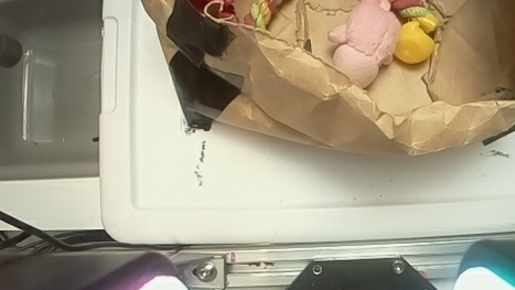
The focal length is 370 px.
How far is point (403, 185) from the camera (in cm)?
28.9
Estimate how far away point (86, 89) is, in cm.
30.8
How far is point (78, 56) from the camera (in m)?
0.31
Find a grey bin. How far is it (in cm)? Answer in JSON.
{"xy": [31, 87], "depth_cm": 31.1}
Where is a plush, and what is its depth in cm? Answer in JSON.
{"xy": [364, 40], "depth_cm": 26.4}
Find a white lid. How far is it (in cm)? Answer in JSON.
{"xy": [351, 190], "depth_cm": 29.0}
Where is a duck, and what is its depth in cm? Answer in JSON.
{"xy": [414, 44], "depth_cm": 27.6}
